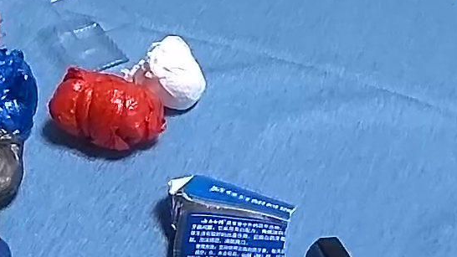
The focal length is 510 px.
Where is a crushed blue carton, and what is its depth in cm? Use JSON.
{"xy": [229, 239], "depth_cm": 28.3}
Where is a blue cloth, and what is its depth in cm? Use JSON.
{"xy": [313, 17], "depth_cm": 51.5}
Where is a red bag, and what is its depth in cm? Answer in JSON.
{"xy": [108, 113], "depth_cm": 34.8}
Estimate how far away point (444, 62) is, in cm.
45.5
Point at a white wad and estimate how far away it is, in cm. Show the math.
Location: (175, 71)
Endpoints: (148, 50), (198, 101)
Span in pixels = sqrt((198 - 148)**2 + (101 - 50)**2) = 71 px
Actual span ~ 5.4 cm
Distance = focal length * actual span / span in pixels = 510 * 5.4 / 71 = 38.8 cm
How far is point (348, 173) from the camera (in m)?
0.348
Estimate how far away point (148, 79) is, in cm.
38.0
